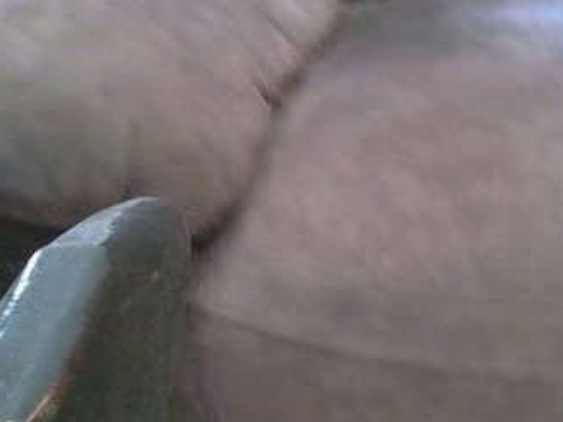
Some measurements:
1. I'm wondering how far point x=453, y=167 is from point x=436, y=124. (in cm) Tell me briefly.
Point x=436, y=124 and point x=453, y=167 sit about 4.1 centimeters from each other.
2. Are the camera and point x=142, y=403 more than 19 centimeters apart? Return a boolean.
false
3. What depth would a depth sensor at the camera report for point x=436, y=124 (cm)? Use a full sentence.
The estimated depth of point x=436, y=124 from the camera is 43.8 centimeters.
4. Which one is more in the foreground, point x=453, y=167 or point x=92, y=328? Use a full sentence.
Comparing point x=453, y=167 and point x=92, y=328, the smaller distance from the camera belongs to point x=92, y=328.
5. What's the camera's distance to point x=159, y=288 (cm)? Tell me briefly.
The camera depth at point x=159, y=288 is 8.5 centimeters.
